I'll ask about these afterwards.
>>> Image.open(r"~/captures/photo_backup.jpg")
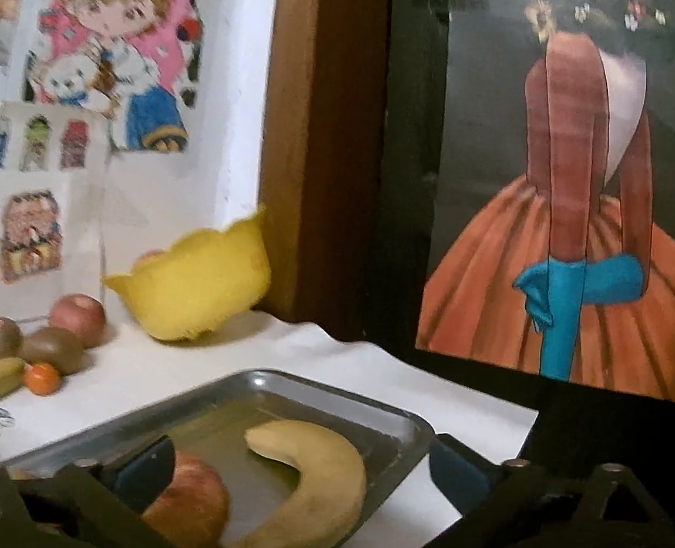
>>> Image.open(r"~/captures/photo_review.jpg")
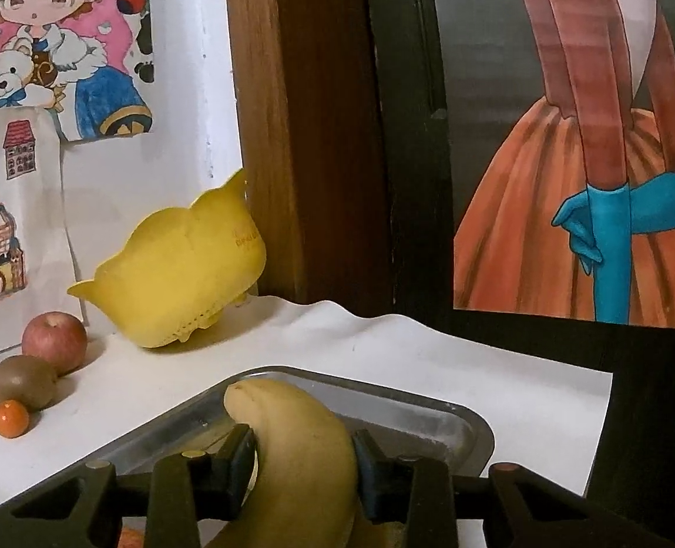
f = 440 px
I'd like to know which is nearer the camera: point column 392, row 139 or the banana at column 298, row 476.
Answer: the banana at column 298, row 476
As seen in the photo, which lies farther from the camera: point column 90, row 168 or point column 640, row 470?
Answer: point column 640, row 470
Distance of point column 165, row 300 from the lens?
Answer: 35.7 cm
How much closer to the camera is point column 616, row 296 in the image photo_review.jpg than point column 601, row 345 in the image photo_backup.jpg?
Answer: 9.3 cm
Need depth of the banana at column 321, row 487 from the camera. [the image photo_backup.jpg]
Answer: 20.7 cm
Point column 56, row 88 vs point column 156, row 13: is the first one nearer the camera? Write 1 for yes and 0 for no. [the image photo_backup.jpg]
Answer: 1
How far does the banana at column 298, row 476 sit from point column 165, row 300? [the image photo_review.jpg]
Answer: 28.5 cm
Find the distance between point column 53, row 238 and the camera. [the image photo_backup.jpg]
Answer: 44.7 cm
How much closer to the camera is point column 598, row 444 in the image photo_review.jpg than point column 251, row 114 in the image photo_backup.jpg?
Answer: 40.6 cm
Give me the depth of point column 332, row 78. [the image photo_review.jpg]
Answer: 56.5 cm
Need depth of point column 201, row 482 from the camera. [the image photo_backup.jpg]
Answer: 18.9 cm
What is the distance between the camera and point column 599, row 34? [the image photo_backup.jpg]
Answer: 61.1 cm
